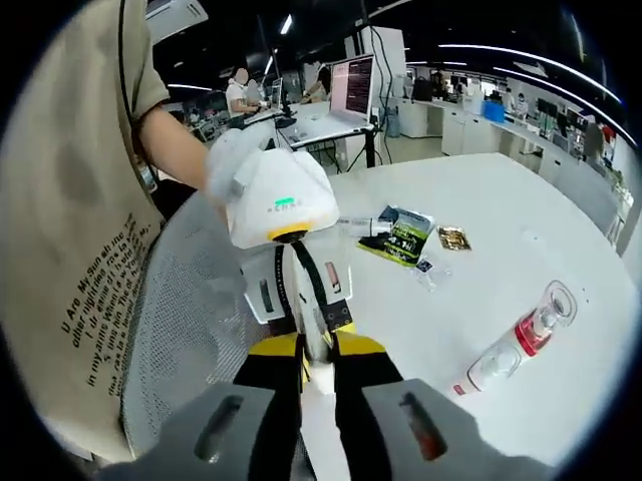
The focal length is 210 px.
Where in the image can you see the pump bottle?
[517,346]

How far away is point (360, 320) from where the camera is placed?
0.886ft

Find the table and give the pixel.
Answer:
(582,301)

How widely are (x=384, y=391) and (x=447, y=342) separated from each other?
0.782 feet

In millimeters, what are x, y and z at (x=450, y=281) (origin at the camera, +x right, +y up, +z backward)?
(210, -67, -287)

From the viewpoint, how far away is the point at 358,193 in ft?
1.709

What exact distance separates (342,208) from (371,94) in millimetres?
361

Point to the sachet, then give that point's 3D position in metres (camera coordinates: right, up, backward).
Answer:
[453, 238], at (0.262, 0.001, -0.352)

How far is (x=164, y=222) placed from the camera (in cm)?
23.9

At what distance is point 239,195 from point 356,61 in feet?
2.272

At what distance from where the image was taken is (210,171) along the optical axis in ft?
0.355

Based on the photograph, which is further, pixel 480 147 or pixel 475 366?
pixel 480 147

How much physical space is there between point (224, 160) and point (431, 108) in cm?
392.6

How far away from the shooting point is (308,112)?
220.6 centimetres

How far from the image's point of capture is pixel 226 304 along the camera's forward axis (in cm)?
28.8

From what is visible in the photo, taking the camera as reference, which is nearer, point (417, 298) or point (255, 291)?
point (255, 291)

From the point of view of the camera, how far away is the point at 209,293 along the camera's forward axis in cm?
26.9

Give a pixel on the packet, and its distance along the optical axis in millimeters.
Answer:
[404, 235], 377 millimeters

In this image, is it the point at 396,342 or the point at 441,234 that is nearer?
the point at 396,342

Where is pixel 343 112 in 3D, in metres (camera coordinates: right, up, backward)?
(0.088, 0.466, -0.672)

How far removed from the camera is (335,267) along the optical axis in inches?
6.78
